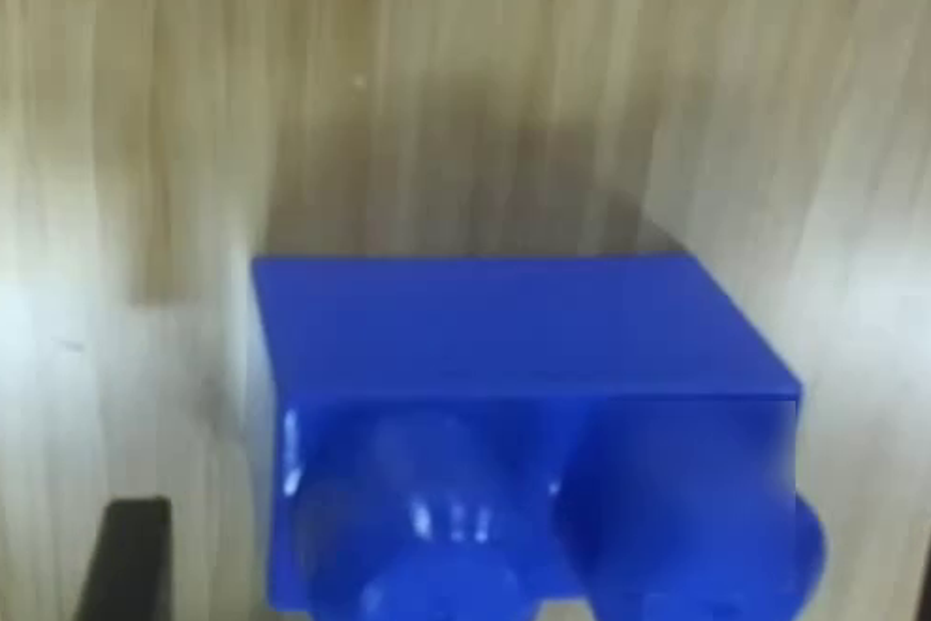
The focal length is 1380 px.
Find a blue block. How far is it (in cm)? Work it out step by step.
Position in the image: (536, 407)
Opposite edges: (265, 471), (793, 452)
Apparent size = sqrt((793 - 265)^2 + (471 - 452)^2) = 528 px
True size ≈ 5.9 cm
Distance = focal length * true size / apparent size = 1380 * 5.9 / 528 = 15.4 cm
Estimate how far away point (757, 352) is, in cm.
16.2
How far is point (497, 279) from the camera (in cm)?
18.0
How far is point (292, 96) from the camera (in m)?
0.18
